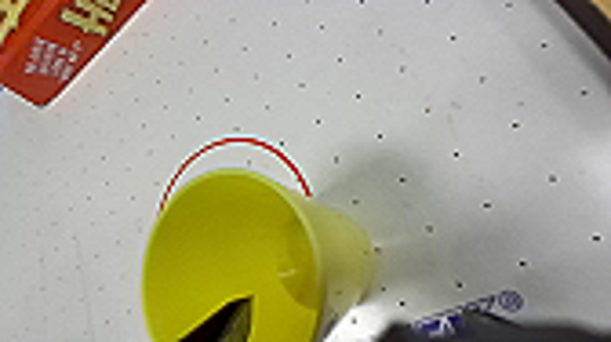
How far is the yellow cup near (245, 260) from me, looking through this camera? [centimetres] 16 cm
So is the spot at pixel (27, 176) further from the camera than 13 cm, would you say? yes
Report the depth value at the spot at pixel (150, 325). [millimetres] 116 mm
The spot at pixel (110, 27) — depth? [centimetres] 29 cm
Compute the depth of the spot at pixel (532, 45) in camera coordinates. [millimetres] 142 mm
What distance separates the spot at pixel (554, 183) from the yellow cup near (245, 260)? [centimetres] 14 cm
